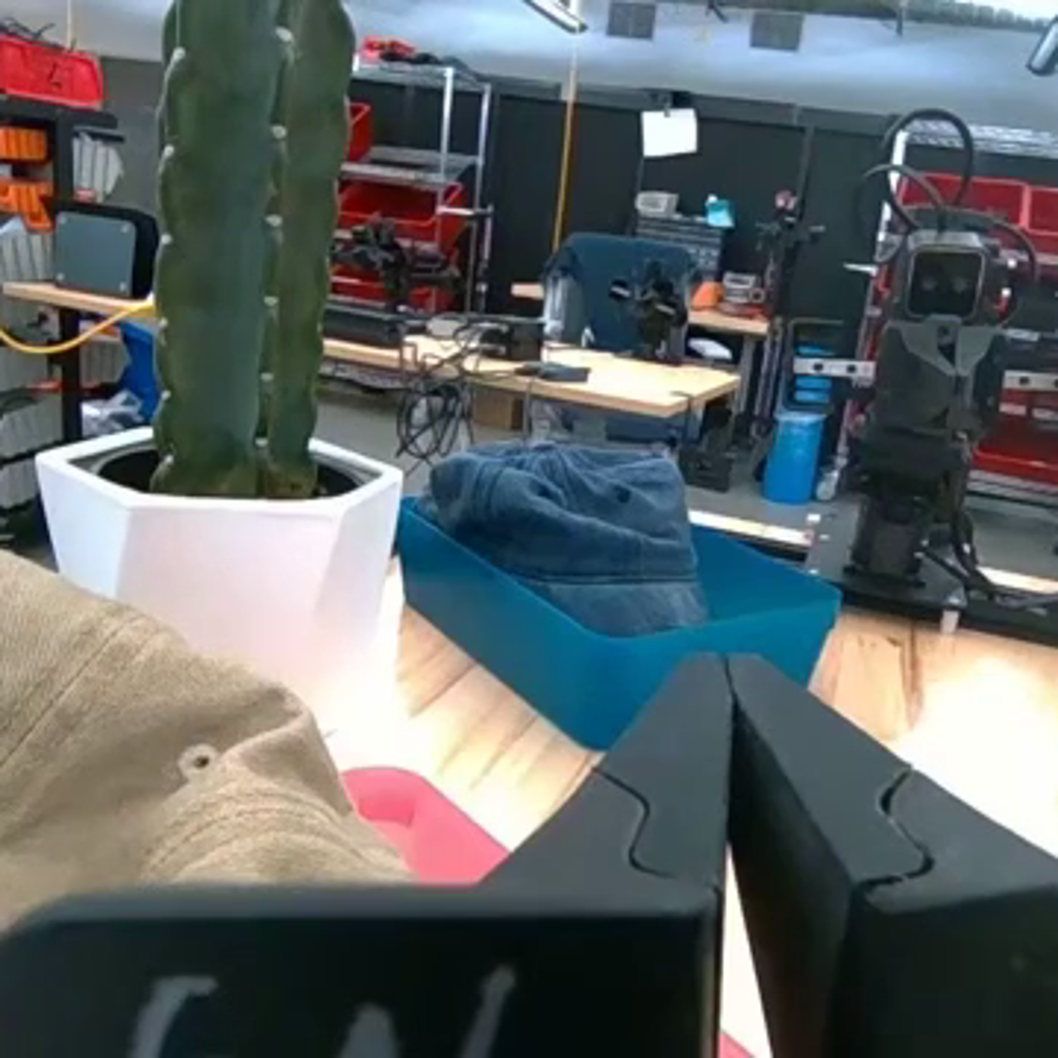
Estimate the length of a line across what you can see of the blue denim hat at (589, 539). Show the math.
Actual size ≈ 14.7 cm
Edges: (454, 539), (692, 539)
Size in the image = 692 - 454 = 238 px
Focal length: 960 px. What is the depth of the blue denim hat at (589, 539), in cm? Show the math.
Depth = focal length * actual size / size in the image = 960 * 14.7 / 238 = 59.3 cm
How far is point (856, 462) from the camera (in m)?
0.747
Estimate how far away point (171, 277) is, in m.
0.355
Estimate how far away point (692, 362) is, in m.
2.921
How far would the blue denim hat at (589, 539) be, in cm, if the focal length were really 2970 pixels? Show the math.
Depth = focal length * actual size / size in the image = 2970 * 14.7 / 238 = 183.4 cm
